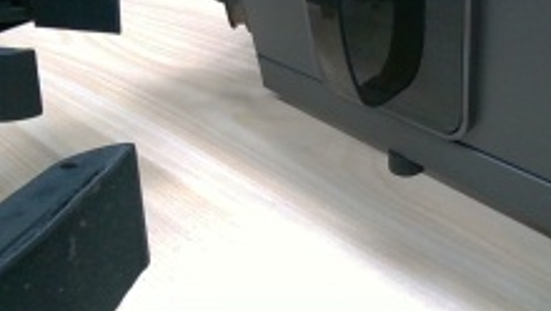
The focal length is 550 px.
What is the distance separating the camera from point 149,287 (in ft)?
0.753

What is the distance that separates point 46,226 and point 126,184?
0.019 m

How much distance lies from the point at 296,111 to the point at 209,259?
0.116 metres

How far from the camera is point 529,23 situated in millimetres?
167

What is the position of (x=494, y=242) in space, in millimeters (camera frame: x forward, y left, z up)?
(211, -88, -35)

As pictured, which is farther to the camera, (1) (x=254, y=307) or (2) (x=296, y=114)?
(2) (x=296, y=114)

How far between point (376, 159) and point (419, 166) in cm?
2.5

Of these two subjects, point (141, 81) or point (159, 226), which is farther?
point (141, 81)

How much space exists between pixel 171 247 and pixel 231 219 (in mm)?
28

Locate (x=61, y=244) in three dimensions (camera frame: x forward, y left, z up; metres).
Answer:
(0.073, 0.026, -0.011)

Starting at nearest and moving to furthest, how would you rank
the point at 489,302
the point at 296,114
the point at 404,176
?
1. the point at 489,302
2. the point at 404,176
3. the point at 296,114

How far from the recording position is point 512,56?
0.178m

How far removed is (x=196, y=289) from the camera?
0.224m

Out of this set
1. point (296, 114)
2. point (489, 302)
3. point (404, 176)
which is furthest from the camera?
point (296, 114)

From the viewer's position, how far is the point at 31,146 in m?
0.334

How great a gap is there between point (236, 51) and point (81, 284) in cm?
33.8

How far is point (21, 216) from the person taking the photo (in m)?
0.072

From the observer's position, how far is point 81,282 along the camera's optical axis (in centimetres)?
7.8

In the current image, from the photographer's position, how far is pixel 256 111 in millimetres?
326

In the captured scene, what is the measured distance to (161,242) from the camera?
250mm

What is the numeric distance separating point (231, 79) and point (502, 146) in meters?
0.208

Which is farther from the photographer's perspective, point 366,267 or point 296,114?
point 296,114

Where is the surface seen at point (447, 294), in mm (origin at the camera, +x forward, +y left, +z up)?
(196, -63, -51)
